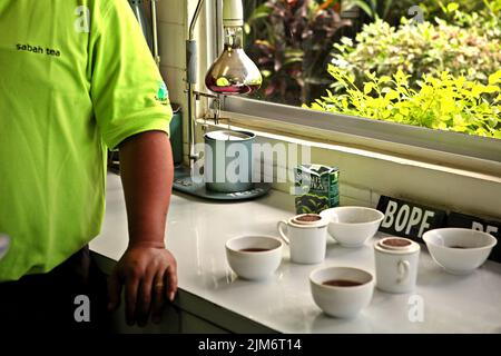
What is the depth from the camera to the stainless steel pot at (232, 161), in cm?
215.2
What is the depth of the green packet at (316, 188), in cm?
193.0
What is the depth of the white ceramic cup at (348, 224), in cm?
179.1
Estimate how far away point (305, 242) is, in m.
1.688
